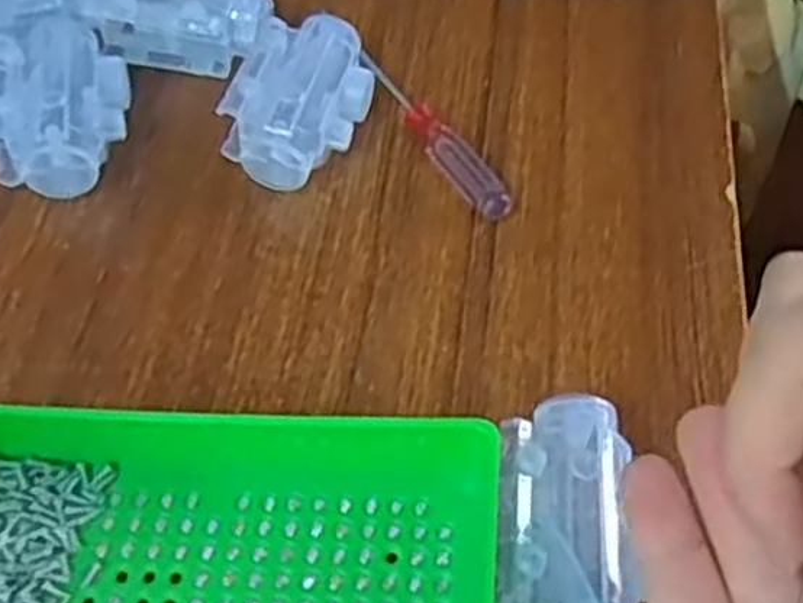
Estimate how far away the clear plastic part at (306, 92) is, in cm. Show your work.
Opposite edges: (352, 25), (249, 178)
Real span ~ 6.8 cm
Span in pixels = sqrt((352 - 249)**2 + (178 - 25)**2) = 184 px
Focal length ~ 1030 px
Depth = focal length * real span / span in pixels = 1030 * 6.8 / 184 = 38.1 cm
